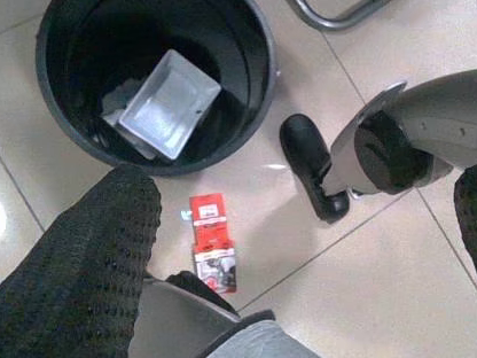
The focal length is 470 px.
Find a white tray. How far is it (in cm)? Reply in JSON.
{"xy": [167, 103], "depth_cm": 68.5}
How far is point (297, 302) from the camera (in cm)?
72.3
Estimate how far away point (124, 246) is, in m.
0.080
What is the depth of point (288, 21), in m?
0.773
